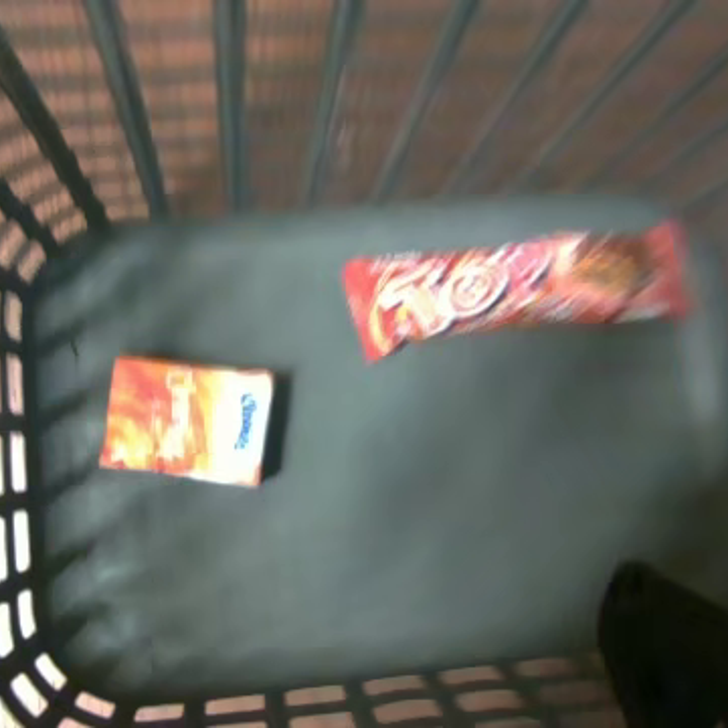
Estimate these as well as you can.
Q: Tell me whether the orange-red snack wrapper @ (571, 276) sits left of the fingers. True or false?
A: false
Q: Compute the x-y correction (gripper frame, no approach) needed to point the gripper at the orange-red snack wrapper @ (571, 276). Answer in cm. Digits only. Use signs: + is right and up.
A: (14.6, -3.5)
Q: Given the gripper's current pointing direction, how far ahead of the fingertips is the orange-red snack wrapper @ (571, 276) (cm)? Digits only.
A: 25.2
